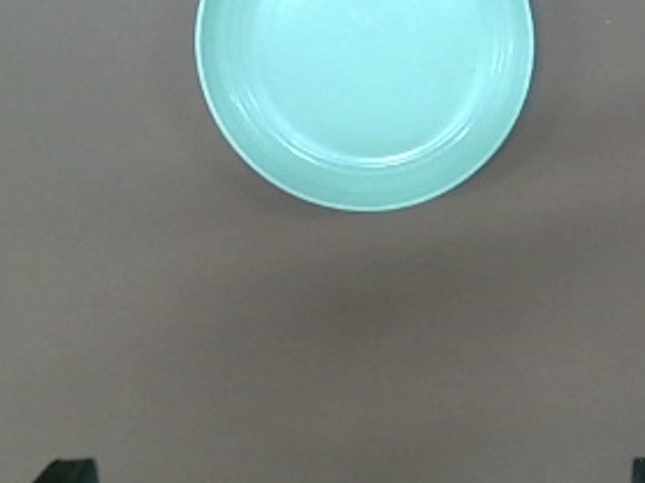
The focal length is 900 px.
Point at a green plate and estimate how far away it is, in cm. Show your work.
Pixel: (363, 22)
Edges: (198, 42), (532, 42)
Apparent span = 532 - 198 = 334 px
Real span: about 19.5 cm
Distance from the camera = focal length * real span / apparent span = 900 * 19.5 / 334 = 52.5 cm
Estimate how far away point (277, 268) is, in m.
0.58
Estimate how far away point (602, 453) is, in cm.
61.0
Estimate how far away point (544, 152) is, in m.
0.57
